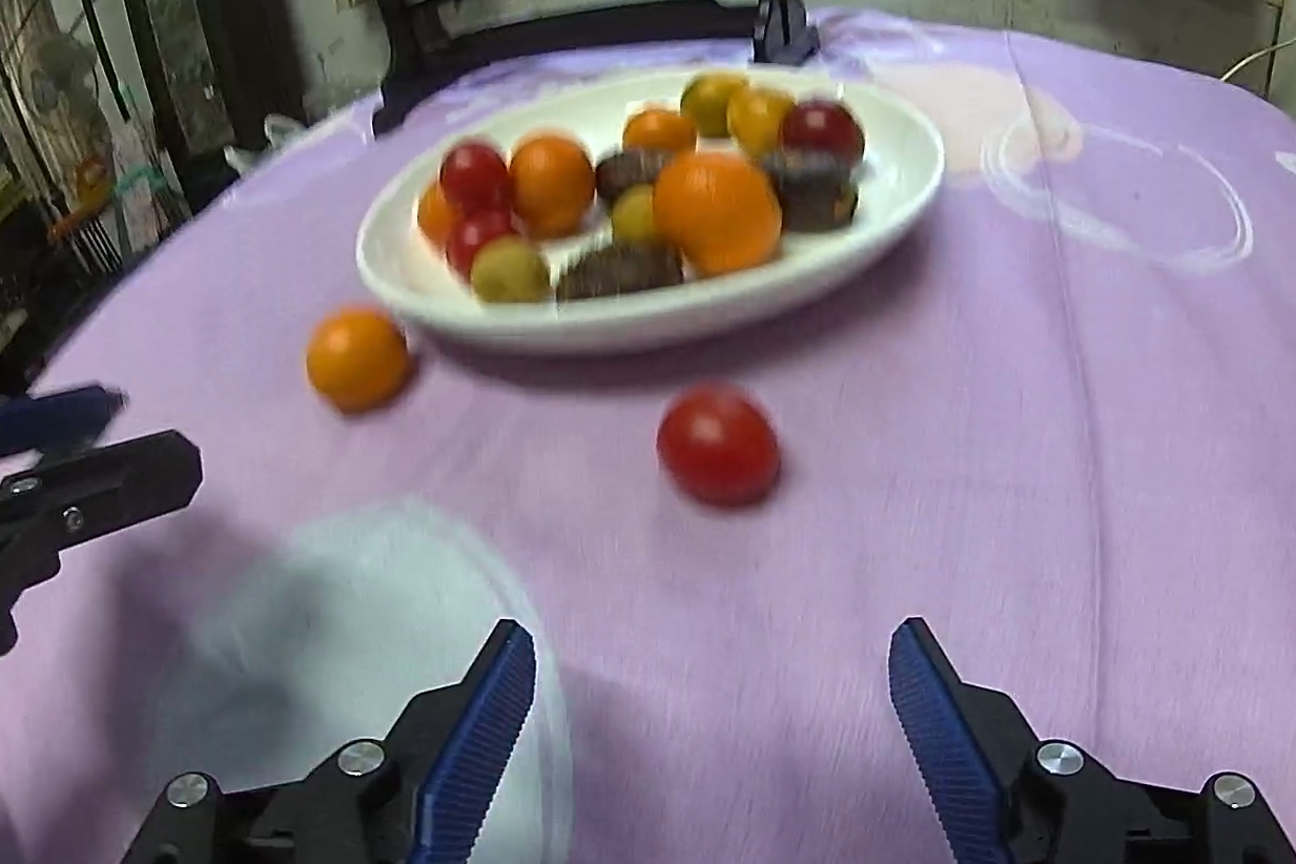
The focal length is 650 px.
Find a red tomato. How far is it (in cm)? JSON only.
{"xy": [719, 447], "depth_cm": 15.9}
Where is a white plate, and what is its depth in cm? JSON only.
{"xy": [386, 276], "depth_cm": 22.2}
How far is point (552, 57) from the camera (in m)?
0.492
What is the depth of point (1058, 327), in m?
0.198
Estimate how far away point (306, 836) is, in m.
0.055
